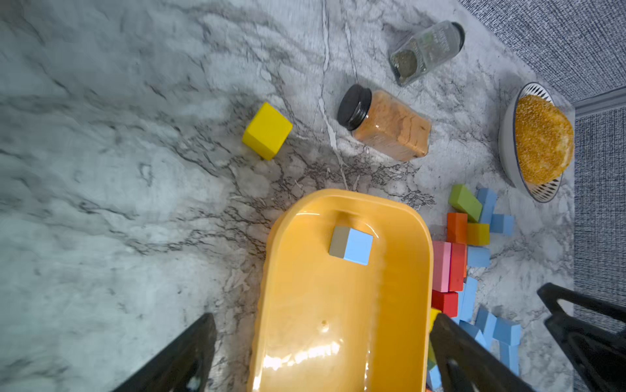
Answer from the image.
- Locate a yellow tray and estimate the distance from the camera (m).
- column 338, row 306, 0.232 m
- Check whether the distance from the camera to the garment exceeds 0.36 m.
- No garment in view, so I can't say.
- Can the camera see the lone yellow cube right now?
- Yes
